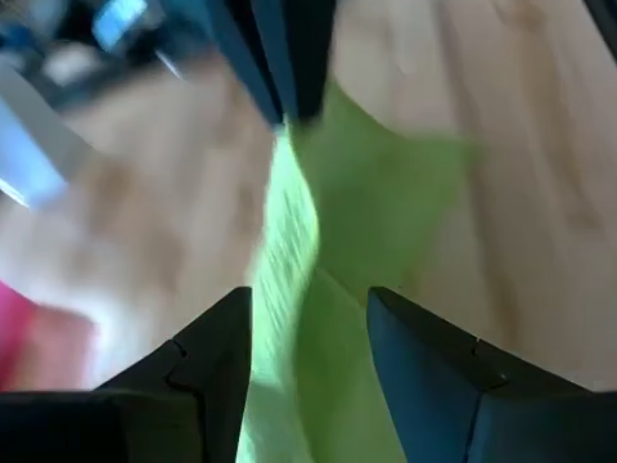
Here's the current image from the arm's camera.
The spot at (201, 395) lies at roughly 5.6cm from the camera.
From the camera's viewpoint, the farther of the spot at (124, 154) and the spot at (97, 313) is the spot at (124, 154).
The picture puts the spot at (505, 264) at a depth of 23.2cm.
